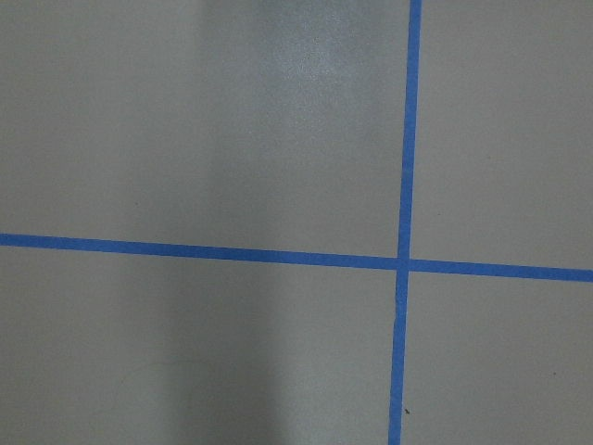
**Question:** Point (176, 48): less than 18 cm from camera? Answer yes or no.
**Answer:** no

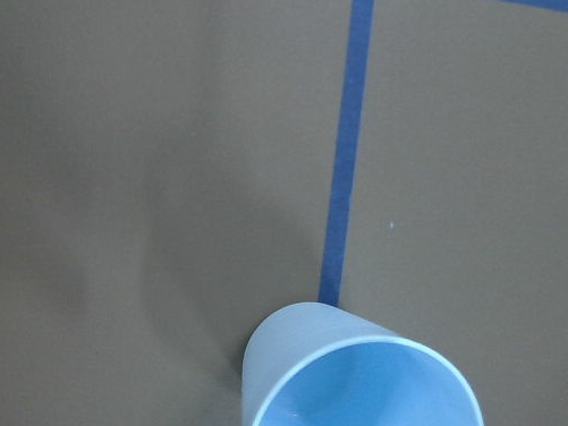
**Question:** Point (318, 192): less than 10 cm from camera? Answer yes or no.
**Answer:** no

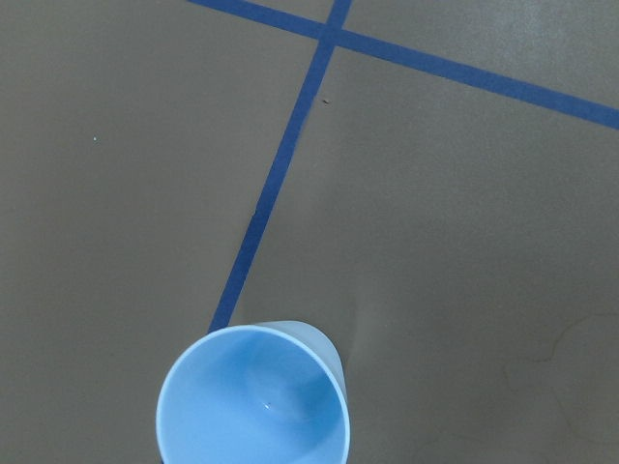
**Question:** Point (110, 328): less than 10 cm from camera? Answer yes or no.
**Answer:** no

